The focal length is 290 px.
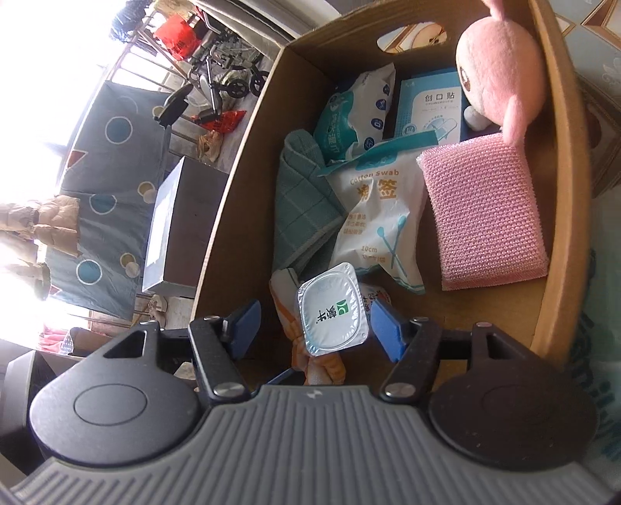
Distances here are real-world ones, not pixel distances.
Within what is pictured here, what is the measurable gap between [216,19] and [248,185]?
152.4 cm

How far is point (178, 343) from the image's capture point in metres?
0.080

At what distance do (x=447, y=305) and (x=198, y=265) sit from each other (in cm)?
105.1

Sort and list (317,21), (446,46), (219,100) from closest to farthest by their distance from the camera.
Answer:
(446,46)
(317,21)
(219,100)

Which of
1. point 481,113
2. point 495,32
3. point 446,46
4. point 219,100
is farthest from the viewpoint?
point 219,100

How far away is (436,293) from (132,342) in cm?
22.0

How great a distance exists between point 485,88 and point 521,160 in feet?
0.193

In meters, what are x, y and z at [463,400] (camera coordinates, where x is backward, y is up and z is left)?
(-0.049, -0.035, -0.032)

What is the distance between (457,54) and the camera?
183 millimetres

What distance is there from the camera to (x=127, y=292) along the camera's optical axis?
6.282 ft

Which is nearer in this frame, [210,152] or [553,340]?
[553,340]

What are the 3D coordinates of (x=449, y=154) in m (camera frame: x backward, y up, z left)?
(-0.208, 0.065, -0.107)

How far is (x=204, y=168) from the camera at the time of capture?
1.215 metres

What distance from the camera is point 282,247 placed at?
0.320 metres

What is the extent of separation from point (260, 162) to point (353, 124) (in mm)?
115

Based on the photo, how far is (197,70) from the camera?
1556mm

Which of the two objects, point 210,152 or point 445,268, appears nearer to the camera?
point 445,268

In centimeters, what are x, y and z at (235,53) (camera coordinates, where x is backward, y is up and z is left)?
(-139.0, 104.9, 46.1)

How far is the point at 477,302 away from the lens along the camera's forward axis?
19.9 centimetres

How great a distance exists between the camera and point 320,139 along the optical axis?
0.325m

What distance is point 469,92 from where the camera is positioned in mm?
189

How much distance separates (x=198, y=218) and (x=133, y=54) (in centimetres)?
168.8

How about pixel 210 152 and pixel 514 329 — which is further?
pixel 210 152
